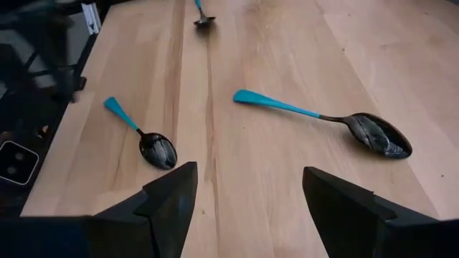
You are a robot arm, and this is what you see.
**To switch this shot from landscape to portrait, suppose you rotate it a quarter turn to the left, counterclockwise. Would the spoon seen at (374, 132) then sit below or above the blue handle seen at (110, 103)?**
Above

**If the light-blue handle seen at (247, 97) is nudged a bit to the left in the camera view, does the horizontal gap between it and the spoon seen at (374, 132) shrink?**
No

